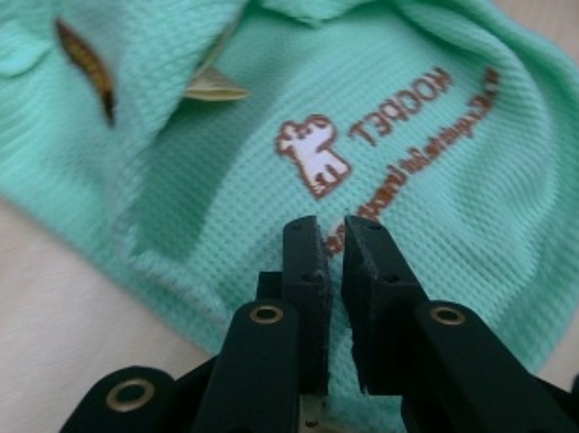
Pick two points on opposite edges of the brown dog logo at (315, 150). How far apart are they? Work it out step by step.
True span ≈ 2.1 cm
Endpoints: (291, 120), (341, 181)
Span in pixels = √((341 - 291)² + (181 - 120)²) = 79 px
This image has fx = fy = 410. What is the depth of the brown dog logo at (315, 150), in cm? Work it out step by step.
Distance from the camera = focal length · true span / span in pixels = 410 · 2.1 / 79 = 10.9 cm
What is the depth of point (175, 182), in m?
0.099
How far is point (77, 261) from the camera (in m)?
0.091
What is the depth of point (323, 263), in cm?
8.3
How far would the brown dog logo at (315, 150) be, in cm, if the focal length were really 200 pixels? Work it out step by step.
Distance from the camera = focal length · true span / span in pixels = 200 · 2.1 / 79 = 5.3 cm
